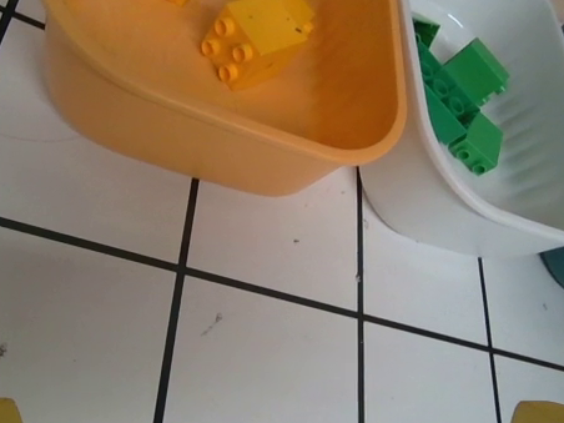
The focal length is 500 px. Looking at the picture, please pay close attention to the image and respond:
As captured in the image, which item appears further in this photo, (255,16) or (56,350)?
(255,16)

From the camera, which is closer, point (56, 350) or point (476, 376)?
point (56, 350)

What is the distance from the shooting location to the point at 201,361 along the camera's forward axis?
20.3 centimetres

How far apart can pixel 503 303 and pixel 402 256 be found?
8.7 centimetres

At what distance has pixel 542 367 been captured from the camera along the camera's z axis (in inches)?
12.50

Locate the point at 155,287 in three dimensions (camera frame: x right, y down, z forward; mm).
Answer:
(-54, 32, 206)

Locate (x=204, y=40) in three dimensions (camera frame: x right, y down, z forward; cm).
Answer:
(-4.1, -8.9, 26.1)

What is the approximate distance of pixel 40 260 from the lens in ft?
0.61

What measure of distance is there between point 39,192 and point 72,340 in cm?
6.2

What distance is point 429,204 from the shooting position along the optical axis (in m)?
0.26

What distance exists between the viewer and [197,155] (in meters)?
0.21

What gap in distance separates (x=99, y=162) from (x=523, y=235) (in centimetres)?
21.7

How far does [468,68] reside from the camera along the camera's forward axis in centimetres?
37.5

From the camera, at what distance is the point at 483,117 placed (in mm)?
366

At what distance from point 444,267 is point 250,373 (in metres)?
0.15

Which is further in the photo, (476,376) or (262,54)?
(476,376)

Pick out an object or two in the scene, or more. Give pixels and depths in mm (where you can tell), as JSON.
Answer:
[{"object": "white tub", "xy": [510, 205]}, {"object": "orange tub", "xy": [225, 130], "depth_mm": 183}]

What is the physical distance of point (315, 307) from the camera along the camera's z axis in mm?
244
